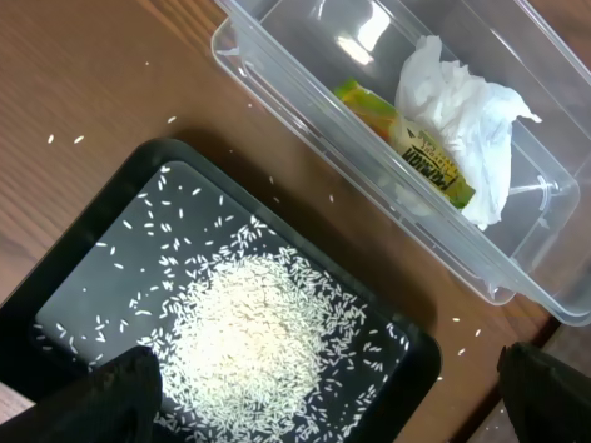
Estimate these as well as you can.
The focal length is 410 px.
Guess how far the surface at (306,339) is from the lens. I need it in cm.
32 cm
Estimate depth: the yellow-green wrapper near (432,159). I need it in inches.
12 in
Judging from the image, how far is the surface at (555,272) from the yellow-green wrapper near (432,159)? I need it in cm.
14 cm
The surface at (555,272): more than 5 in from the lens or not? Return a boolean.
True
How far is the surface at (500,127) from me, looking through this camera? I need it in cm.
31 cm
